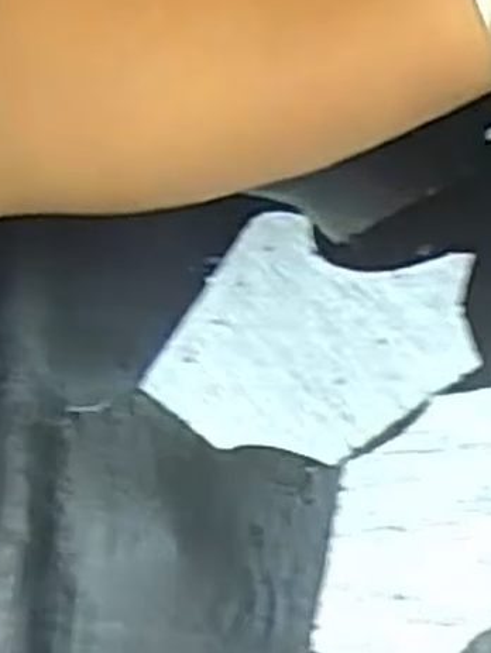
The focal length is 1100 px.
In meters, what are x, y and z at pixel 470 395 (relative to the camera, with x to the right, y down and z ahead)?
(0.092, 0.029, 0.458)

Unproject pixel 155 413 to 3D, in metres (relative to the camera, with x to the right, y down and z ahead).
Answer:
(-0.036, 0.035, 0.433)

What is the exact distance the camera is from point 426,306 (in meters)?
0.469

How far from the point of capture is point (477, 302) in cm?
47.0

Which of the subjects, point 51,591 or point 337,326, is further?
point 337,326

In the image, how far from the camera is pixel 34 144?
1.092ft

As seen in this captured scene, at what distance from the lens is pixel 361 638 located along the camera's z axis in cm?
43.0

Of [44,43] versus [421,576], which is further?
[421,576]

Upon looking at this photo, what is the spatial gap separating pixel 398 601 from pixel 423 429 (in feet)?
0.229

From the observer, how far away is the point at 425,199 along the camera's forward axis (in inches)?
19.04

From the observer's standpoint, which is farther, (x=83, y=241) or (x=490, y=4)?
(x=83, y=241)

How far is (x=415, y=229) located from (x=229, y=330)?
9.4cm

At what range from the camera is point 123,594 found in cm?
41.6

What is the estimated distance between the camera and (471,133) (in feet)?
1.612

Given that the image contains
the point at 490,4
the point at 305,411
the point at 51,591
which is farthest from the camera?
the point at 305,411

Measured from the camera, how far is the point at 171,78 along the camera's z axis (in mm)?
309

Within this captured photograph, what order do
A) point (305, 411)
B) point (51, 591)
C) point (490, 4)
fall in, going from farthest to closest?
point (305, 411) > point (51, 591) > point (490, 4)

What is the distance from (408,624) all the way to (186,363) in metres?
0.134

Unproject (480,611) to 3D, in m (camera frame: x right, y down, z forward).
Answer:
(0.091, 0.111, 0.433)

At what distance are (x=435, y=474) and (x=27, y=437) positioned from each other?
6.47 inches

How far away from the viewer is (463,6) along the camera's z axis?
0.952 feet

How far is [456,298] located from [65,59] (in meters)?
0.222
